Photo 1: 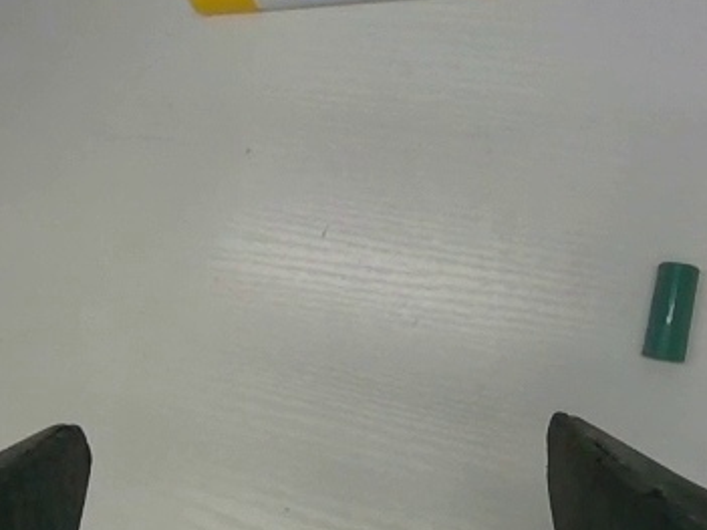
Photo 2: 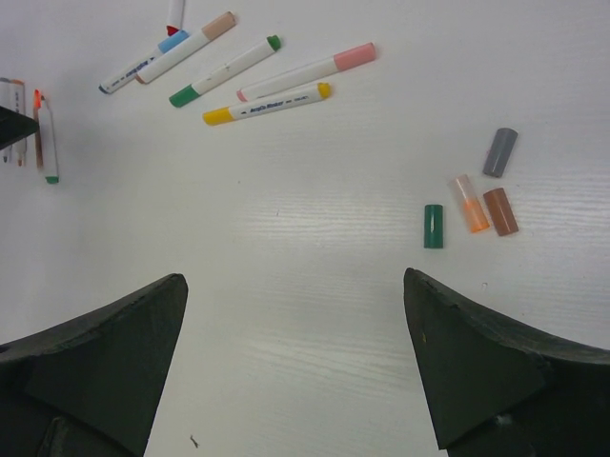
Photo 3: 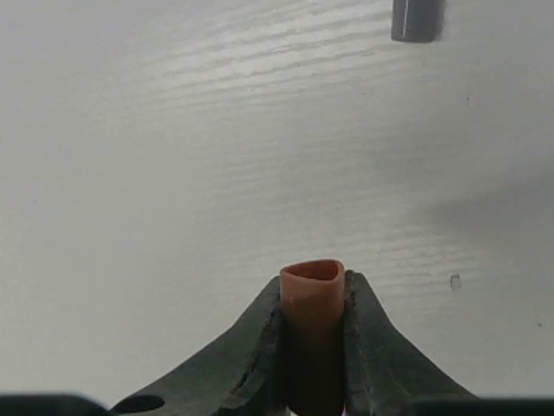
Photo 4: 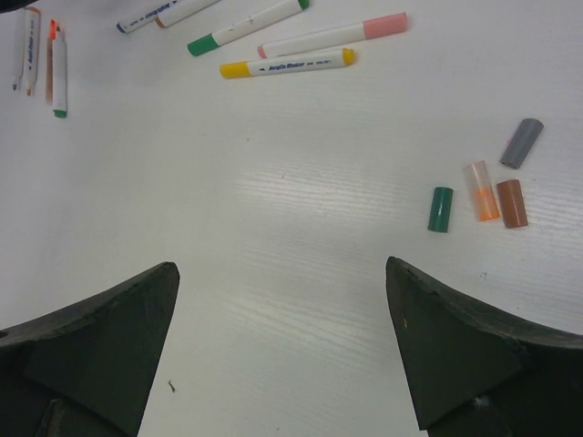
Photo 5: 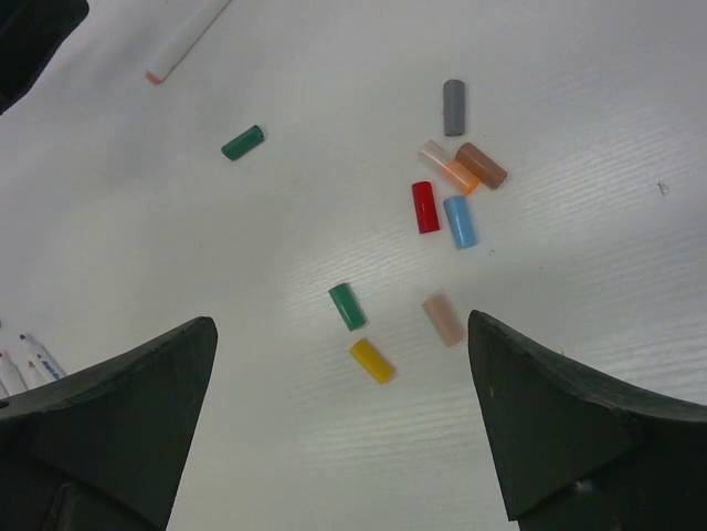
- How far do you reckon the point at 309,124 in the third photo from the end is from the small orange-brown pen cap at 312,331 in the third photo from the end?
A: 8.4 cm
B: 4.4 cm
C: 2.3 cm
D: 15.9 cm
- A: 8.4 cm
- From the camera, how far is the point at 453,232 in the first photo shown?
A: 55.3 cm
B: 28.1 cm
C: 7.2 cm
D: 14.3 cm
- B: 28.1 cm
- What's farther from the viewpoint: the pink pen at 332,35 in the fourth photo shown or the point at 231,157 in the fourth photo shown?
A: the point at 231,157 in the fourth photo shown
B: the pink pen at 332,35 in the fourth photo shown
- A: the point at 231,157 in the fourth photo shown
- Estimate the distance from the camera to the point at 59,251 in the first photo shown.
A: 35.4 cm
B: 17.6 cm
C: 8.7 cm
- A: 35.4 cm
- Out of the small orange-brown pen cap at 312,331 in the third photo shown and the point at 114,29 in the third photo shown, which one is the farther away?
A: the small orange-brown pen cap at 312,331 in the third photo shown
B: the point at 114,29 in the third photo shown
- B: the point at 114,29 in the third photo shown
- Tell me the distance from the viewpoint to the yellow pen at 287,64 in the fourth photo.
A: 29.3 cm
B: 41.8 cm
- A: 29.3 cm
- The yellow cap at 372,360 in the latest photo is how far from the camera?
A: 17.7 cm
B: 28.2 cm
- B: 28.2 cm
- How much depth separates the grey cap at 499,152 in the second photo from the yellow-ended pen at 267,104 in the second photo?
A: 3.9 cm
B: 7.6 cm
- B: 7.6 cm
